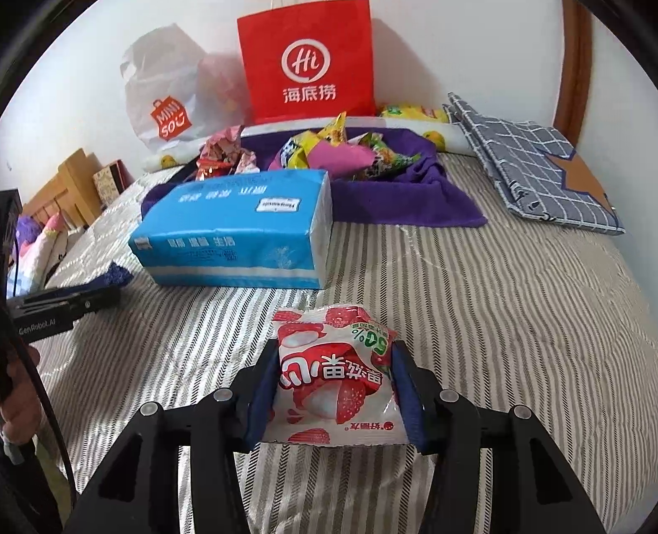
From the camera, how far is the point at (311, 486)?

9.3 cm

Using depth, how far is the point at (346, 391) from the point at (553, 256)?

24.8 cm

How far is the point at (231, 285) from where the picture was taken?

18.7 cm

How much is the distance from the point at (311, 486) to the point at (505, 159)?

37.0 cm

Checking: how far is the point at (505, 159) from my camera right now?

24.8 cm

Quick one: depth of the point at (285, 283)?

17.8 cm

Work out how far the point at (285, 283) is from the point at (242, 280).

3.3 cm

